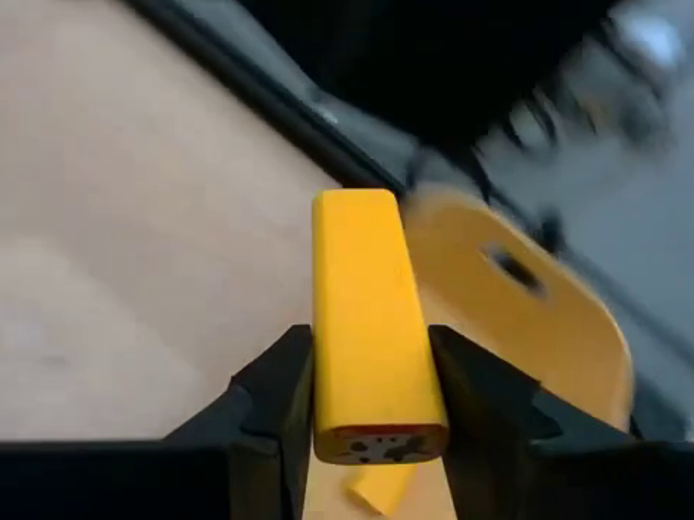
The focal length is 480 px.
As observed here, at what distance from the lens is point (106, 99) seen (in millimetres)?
284

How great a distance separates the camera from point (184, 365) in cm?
23.8

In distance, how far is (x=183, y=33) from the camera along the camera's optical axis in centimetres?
31.4

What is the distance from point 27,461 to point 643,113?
2.755 metres

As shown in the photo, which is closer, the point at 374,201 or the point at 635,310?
the point at 374,201

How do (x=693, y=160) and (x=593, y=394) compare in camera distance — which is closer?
(x=593, y=394)

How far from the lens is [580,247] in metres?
1.741

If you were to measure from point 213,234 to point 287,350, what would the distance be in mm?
200

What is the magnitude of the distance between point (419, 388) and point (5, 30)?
0.331m

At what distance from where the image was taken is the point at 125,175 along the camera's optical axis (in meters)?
0.268

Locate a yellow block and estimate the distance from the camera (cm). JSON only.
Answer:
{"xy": [368, 310], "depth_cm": 10.1}

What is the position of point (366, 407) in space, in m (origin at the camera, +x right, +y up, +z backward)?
(0.003, -0.026, -0.084)

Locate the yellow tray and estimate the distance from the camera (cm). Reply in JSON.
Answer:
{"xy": [522, 310], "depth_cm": 28.5}

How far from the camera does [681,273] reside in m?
1.932

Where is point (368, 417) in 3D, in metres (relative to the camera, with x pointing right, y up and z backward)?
(0.004, -0.027, -0.082)

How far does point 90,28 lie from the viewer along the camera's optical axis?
0.986 ft

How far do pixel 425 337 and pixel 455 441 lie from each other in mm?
21

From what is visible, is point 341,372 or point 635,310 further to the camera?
point 635,310

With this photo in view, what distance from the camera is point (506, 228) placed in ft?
0.850
